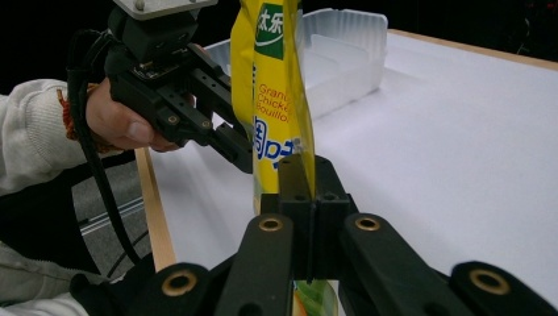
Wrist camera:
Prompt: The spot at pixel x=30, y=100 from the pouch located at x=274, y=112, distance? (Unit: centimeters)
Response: ~27.9 cm

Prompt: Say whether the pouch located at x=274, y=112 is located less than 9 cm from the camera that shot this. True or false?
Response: False.

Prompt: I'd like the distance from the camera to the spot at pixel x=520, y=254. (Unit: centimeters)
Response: The camera is 19.8 cm from the spot at pixel x=520, y=254.

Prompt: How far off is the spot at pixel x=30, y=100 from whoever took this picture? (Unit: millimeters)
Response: Looks like 269 mm.

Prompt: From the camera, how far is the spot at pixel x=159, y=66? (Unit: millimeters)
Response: 210 mm from the camera.

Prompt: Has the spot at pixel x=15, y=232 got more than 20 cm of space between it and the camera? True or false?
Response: True.

